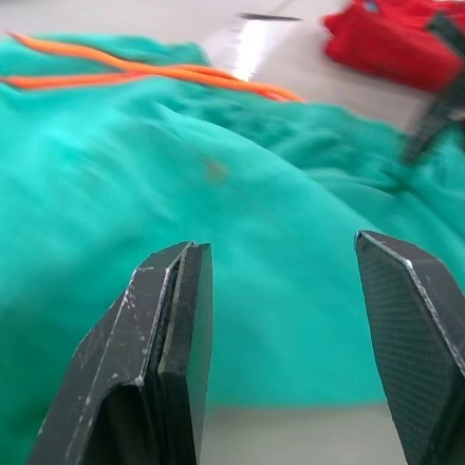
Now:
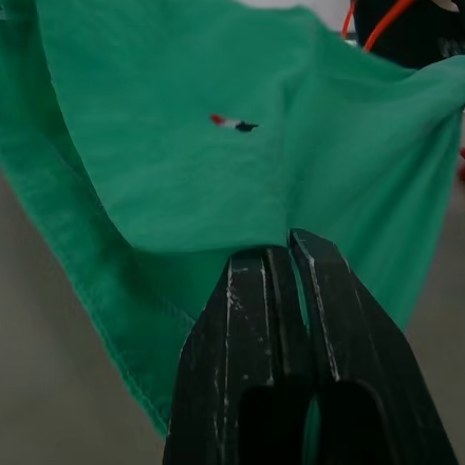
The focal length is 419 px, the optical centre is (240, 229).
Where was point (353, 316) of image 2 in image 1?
on the gripper
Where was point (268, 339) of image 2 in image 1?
on the gripper
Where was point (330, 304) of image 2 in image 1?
on the gripper
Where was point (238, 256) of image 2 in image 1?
on the gripper
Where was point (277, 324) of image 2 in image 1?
on the gripper
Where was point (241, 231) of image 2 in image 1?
moved
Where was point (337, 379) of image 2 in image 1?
on the gripper
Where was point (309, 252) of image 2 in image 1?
on the gripper
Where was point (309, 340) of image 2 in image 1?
on the gripper
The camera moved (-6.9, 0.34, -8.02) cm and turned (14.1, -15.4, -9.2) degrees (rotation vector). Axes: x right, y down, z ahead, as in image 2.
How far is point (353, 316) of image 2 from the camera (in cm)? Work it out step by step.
Same point in image 1: it moves with the camera, so can't triangulate
Depth by eye ≈ 6.4 cm
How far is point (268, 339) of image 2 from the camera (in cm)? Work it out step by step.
Same point in image 1: it moves with the camera, so can't triangulate
Depth by eye ≈ 6.0 cm
